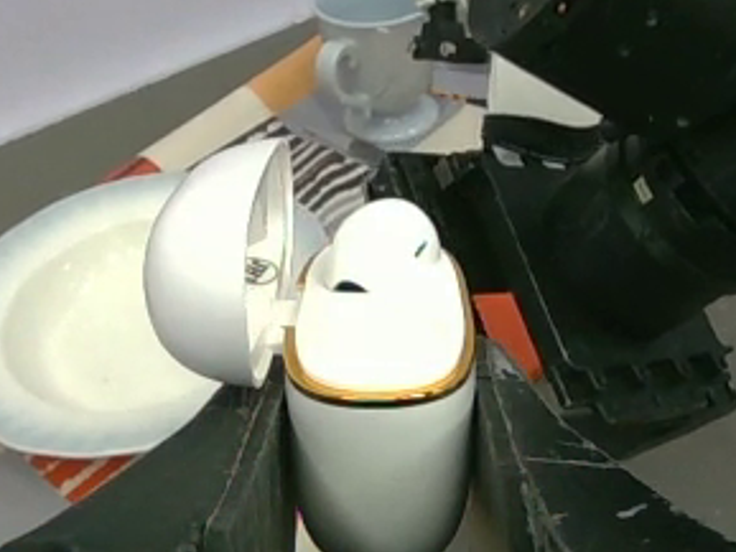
closest to lens, the surface at [345, 311] or the surface at [355, 95]: The surface at [345, 311]
closest to lens, the surface at [502, 133] or the surface at [324, 265]: The surface at [324, 265]
closest to lens, the surface at [551, 311] or the surface at [334, 474]: The surface at [334, 474]
distance from camera to the surface at [403, 487]: 112 millimetres
Euclidean distance the surface at [355, 95] to the surface at [345, 311]: 521 millimetres
